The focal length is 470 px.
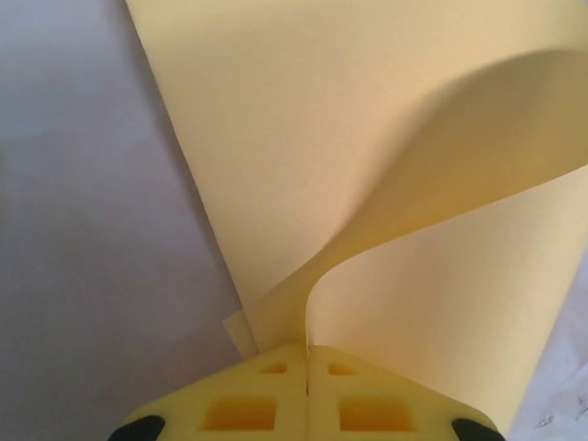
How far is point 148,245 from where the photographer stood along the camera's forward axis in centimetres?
8.1

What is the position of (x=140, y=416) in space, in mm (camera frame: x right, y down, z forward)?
(-21, 27, 66)

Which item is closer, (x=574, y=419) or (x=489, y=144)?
(x=489, y=144)

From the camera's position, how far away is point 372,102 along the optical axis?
0.292 feet

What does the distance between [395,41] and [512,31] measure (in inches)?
1.17

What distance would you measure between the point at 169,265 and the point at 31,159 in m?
0.028

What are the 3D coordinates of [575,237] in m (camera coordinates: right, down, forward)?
(0.069, 0.004, 0.112)

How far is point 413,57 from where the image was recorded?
3.55 inches

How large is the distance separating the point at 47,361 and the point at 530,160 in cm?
10.4

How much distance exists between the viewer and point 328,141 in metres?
0.087

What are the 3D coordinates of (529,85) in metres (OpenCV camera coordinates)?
(0.053, -0.030, 0.101)

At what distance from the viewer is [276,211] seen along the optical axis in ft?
0.283

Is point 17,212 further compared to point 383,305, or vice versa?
point 383,305

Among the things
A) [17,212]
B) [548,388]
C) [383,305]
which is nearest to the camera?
[17,212]

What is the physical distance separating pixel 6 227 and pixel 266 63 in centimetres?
5.0

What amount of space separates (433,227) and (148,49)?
0.064 meters

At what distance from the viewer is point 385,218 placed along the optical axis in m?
0.093

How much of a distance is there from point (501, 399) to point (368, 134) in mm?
73

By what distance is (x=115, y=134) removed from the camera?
76mm

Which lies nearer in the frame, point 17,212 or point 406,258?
point 17,212

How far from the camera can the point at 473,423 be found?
0.063 meters

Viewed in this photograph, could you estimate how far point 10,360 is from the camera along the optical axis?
7.7 centimetres

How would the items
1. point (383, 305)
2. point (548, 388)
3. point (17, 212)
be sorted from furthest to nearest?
point (548, 388) → point (383, 305) → point (17, 212)
